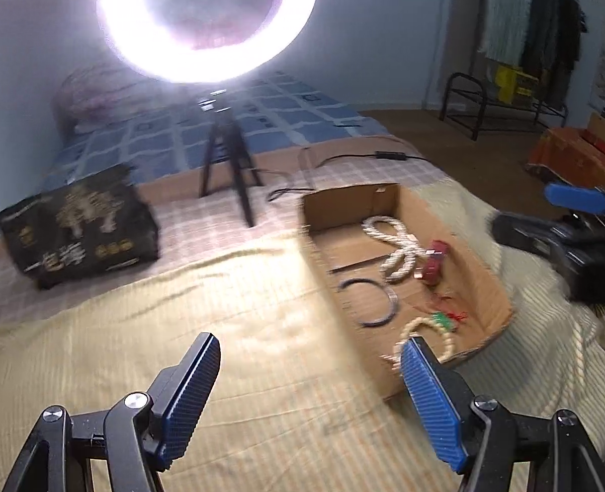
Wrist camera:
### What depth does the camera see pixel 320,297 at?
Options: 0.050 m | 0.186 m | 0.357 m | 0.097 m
0.357 m

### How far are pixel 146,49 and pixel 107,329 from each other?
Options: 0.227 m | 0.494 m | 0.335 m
0.335 m

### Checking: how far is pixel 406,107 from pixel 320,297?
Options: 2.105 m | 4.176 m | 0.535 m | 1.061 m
2.105 m

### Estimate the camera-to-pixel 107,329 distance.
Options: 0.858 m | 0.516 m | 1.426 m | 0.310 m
0.310 m

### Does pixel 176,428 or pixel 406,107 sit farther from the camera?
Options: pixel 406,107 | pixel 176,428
pixel 406,107

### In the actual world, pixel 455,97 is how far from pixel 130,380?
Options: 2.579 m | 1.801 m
2.579 m

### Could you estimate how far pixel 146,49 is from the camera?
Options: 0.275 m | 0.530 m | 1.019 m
0.275 m

